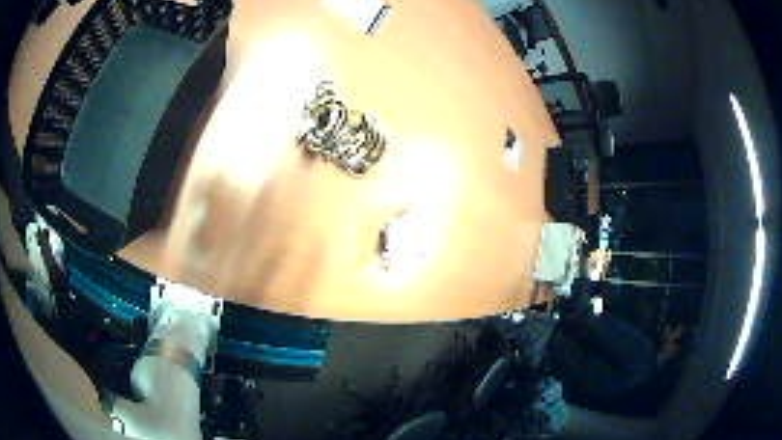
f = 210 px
> please estimate depth for the white card
Report lengths in metres. Return JSON.
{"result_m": 0.437}
> please estimate depth for the black-and-white striped toy at pixel column 343, row 128
Report lengths in metres. Return JSON.
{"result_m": 0.342}
> please estimate depth for the small white toy at pixel column 401, row 244
Report lengths in metres. Return JSON.
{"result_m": 0.415}
> please estimate depth for the orange table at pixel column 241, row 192
Report lengths in metres. Return JSON.
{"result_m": 0.321}
> What does the black-and-white striped toy at pixel column 343, row 128 measure across? Report lengths in metres. Return JSON.
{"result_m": 0.156}
